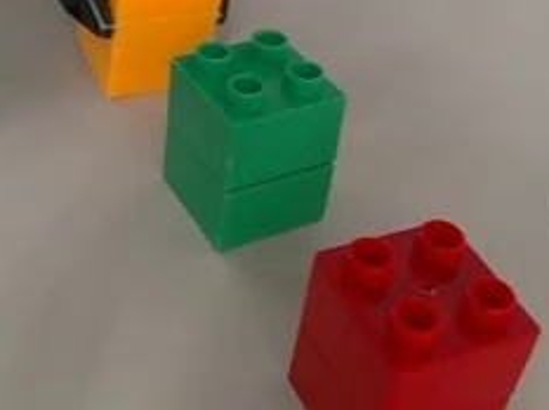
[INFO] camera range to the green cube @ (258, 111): 8.5in
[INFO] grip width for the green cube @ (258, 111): 1.7in
